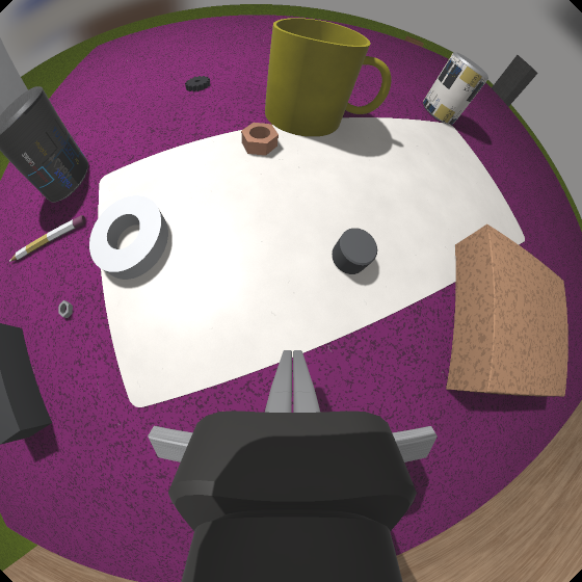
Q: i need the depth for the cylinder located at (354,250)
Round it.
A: 18 cm.
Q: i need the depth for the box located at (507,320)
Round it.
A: 15 cm.
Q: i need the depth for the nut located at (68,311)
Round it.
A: 15 cm.
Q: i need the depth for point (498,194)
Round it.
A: 27 cm.
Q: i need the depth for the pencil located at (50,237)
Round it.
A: 16 cm.
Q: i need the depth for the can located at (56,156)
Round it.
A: 14 cm.
